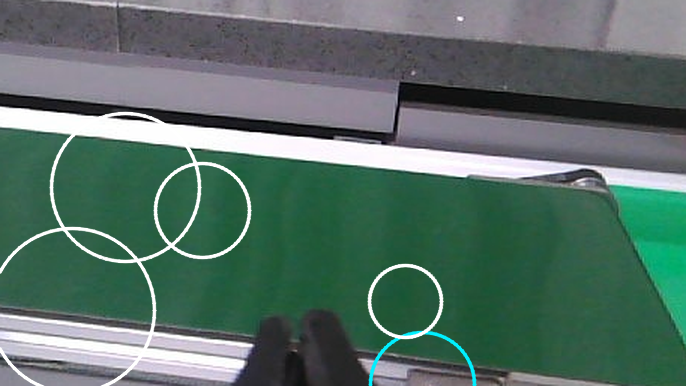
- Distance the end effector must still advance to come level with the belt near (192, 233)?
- Roughly 20.7 centimetres
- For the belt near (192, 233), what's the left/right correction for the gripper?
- 5.0 centimetres to the left
